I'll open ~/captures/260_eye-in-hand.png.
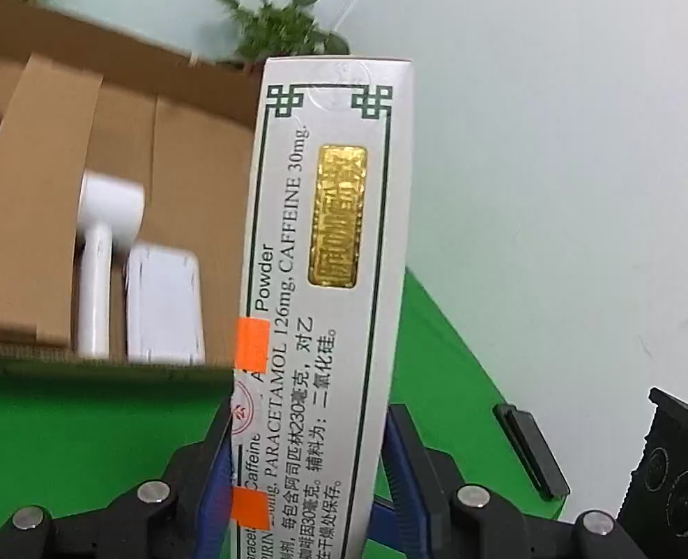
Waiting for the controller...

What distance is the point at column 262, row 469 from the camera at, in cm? About 9.7 cm from the camera.
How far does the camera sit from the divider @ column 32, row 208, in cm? It's 23.3 cm away.
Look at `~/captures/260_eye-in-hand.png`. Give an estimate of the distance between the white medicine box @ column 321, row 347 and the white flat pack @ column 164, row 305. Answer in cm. It's about 27.0 cm.
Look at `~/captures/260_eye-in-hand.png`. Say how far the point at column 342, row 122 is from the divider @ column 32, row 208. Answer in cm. Somewhere around 25.4 cm.
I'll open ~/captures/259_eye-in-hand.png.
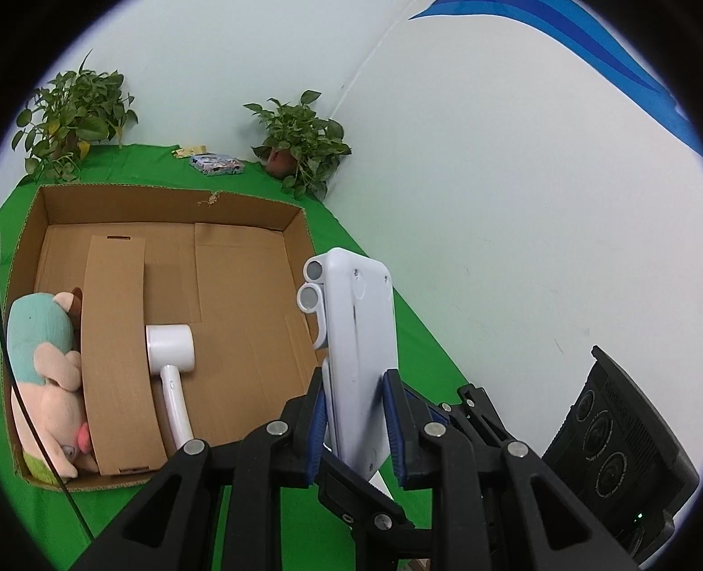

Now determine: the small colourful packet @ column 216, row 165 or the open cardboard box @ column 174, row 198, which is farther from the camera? My answer is the small colourful packet.
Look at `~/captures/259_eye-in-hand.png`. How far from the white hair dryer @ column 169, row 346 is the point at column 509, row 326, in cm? Just about 70.2 cm.
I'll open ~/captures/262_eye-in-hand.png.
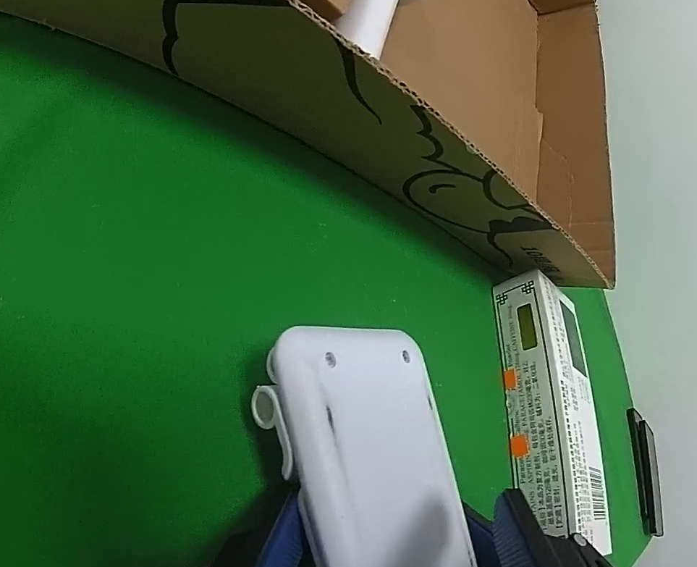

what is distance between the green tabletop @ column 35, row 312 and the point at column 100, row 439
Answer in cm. About 3.6 cm, straight-line.
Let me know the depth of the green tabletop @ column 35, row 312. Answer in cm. 9.0 cm, roughly.
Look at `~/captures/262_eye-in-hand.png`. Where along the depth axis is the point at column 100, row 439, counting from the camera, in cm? Depth: 9.1 cm.
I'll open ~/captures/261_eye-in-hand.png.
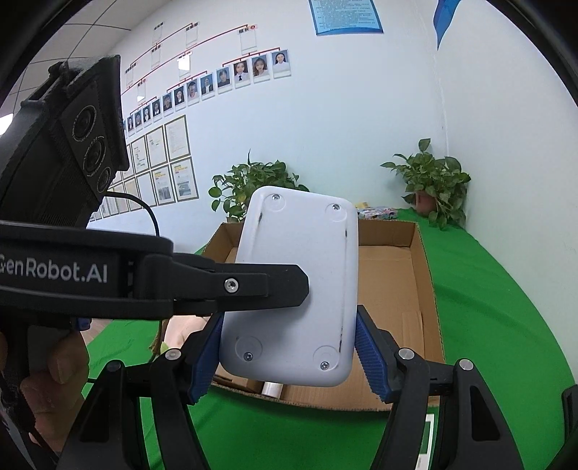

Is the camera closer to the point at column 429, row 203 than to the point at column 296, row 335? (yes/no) No.
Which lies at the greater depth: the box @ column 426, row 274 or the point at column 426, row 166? That's the point at column 426, row 166.
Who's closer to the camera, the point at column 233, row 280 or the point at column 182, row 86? Pretty sure it's the point at column 233, row 280.
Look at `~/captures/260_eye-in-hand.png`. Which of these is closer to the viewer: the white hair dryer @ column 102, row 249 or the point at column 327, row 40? Closer: the white hair dryer @ column 102, row 249
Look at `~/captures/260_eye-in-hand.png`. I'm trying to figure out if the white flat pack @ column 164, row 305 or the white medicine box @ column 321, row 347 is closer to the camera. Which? I'd say the white medicine box.
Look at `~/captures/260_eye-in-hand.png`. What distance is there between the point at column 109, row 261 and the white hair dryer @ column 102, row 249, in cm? Approximately 1.1 cm.
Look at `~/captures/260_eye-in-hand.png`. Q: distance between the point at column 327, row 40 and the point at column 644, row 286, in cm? Best guess: 111.8 cm.
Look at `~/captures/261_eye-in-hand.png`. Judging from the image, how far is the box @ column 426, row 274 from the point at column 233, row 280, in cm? approx 39.5 cm
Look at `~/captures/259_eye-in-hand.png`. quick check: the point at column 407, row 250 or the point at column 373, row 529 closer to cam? The point at column 373, row 529 is closer to the camera.
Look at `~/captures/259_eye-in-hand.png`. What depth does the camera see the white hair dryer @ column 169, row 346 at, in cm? 25.0 cm, roughly.
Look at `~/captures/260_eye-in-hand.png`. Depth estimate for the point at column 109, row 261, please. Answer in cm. Roughly 29.4 cm from the viewpoint.
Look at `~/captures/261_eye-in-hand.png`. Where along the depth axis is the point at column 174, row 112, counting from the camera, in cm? Estimated at 142.1 cm.
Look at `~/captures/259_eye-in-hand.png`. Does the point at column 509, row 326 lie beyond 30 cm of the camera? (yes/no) Yes.
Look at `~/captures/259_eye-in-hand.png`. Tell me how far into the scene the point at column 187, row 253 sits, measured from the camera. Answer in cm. Maybe 37.0 cm.
